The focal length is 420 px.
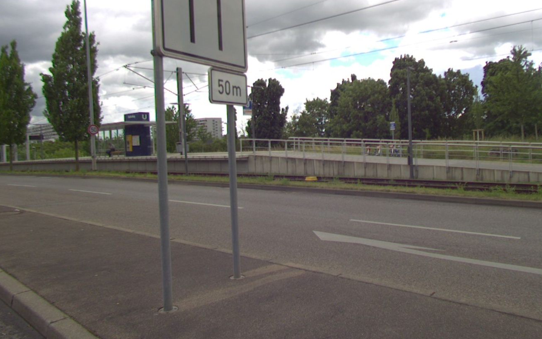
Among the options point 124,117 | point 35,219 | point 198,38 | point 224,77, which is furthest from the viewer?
point 124,117

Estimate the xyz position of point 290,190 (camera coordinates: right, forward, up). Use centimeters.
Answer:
(65, 1337, -64)

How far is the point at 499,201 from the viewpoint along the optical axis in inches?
363

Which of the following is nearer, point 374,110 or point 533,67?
point 533,67

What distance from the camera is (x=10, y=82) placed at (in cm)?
3339

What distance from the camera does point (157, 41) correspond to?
10.3 ft

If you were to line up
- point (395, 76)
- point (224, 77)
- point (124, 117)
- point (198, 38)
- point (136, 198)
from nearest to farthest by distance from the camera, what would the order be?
point (198, 38) < point (224, 77) < point (136, 198) < point (124, 117) < point (395, 76)

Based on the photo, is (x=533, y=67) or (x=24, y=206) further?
(x=533, y=67)

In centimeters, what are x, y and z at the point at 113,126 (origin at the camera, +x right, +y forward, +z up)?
(-1316, 3601, 354)

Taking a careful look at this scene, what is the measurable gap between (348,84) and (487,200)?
40098mm

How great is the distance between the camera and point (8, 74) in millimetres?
33399

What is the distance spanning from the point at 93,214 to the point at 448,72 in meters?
45.1

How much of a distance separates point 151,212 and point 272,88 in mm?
48471

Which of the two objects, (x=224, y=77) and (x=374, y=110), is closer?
(x=224, y=77)

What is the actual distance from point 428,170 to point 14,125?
1225 inches

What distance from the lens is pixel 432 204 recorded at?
9.85 meters

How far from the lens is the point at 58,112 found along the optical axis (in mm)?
25941

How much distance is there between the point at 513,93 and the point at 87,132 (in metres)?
27.7

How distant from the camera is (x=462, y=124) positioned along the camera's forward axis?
46408 millimetres

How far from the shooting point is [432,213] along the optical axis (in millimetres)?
8500

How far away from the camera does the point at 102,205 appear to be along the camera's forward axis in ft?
38.5

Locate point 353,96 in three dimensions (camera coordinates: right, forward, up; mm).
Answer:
(8753, 42931, 7499)

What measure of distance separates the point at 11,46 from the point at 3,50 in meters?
0.63
